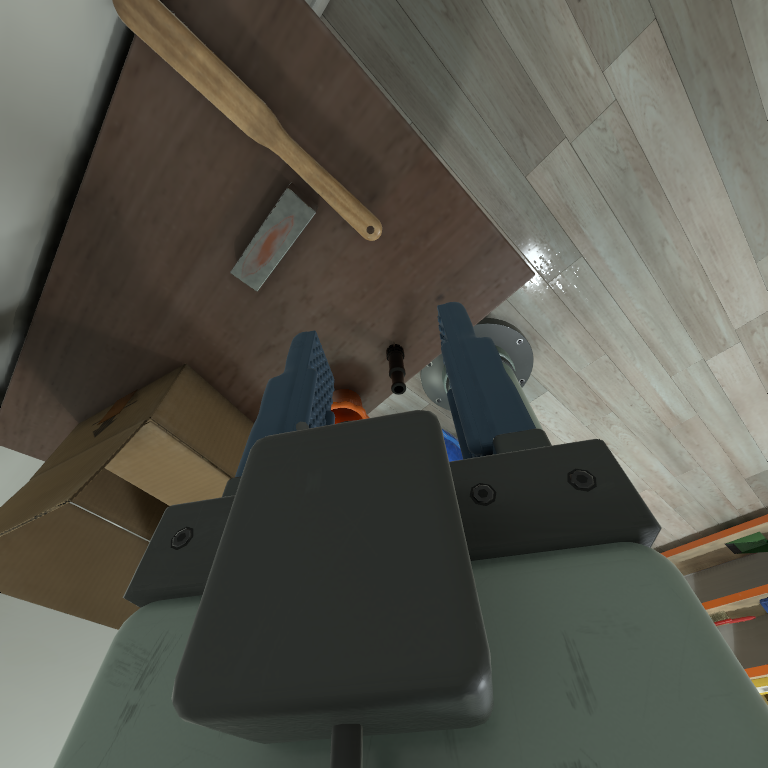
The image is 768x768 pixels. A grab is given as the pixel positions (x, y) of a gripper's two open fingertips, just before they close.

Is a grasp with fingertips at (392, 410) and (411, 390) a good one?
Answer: No

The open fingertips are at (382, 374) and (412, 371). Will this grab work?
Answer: Yes

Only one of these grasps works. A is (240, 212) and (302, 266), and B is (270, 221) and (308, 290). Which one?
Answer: A

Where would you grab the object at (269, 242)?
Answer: [[252, 220], [296, 254]]

